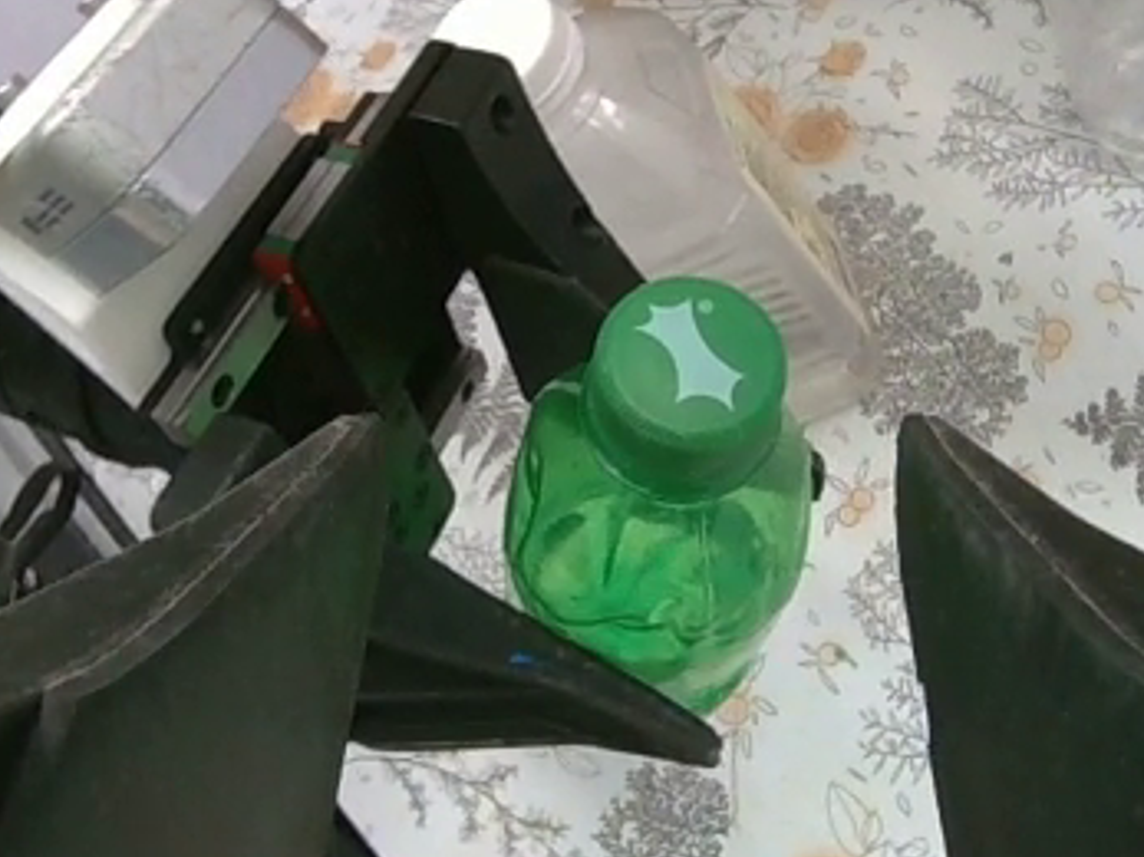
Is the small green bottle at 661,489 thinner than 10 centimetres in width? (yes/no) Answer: Yes
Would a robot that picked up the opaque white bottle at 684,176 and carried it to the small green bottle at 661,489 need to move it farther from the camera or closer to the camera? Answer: Closer
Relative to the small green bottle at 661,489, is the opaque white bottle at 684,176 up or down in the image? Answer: Up
